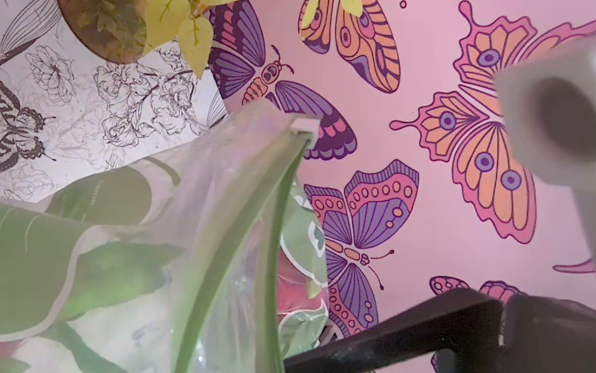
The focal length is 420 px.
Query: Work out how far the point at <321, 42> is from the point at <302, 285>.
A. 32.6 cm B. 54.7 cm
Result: A. 32.6 cm
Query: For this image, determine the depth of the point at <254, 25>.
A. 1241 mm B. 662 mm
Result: B. 662 mm
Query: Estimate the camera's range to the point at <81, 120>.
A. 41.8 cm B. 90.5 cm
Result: A. 41.8 cm
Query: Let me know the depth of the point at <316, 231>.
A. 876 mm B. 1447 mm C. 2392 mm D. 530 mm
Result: D. 530 mm
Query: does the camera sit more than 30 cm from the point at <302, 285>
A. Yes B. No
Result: A. Yes
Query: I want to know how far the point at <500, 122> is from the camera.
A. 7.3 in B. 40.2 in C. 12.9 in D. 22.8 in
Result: D. 22.8 in
